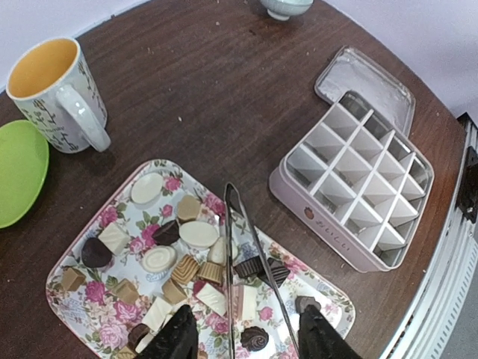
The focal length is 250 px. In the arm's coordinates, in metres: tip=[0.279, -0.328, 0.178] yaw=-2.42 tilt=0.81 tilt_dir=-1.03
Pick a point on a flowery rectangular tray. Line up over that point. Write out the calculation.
Flowery rectangular tray: pixel (98, 318)
Spot straight below the gripper: (220, 295)
Error right in the picture ≈ -0.130 m
Error up in the picture ≈ -0.037 m
Picture right, in the arm's axes = (cos(yaw), sin(yaw)) = (cos(-2.42), sin(-2.42)) = (-0.751, -0.661)
Picture up, in the arm's axes = (-sin(yaw), cos(yaw)) = (0.661, -0.751)
Move = error right × picture right + error up × picture up = -0.130 × (-0.751, -0.661) + (-0.037) × (0.661, -0.751) = (0.073, 0.114) m
New position = tip + move = (0.279, -0.328) + (0.073, 0.114) = (0.352, -0.214) m
Length of the move = √(0.073² + 0.114²) = 0.135 m
Lined up before the move (within 0.02 m)? 0.135 ≥ 0.02, so no
